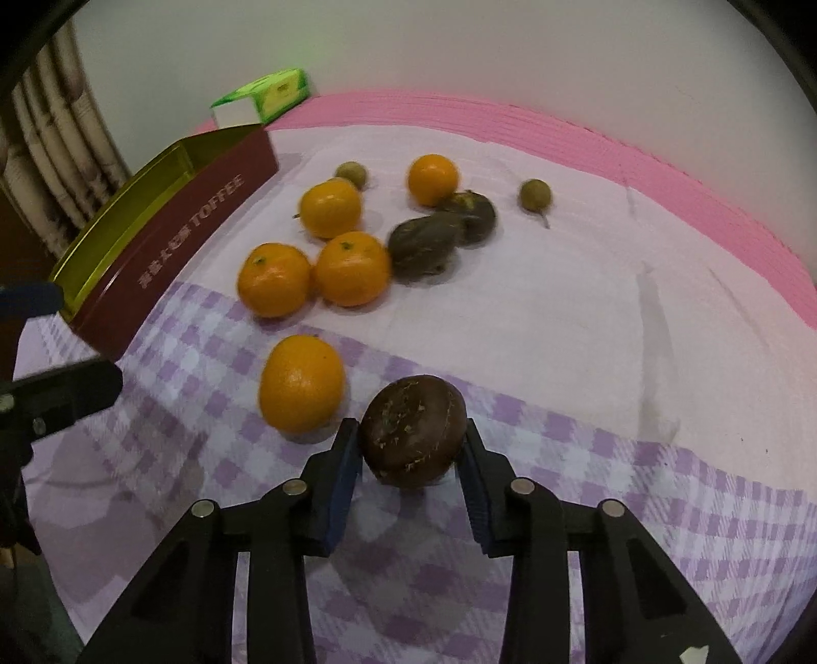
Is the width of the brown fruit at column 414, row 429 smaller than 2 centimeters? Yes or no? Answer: No.
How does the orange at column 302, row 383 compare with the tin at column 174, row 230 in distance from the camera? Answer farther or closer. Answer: Closer.
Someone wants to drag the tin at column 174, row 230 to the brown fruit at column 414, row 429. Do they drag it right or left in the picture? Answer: Right.
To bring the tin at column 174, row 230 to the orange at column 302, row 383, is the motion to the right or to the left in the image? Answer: Right.
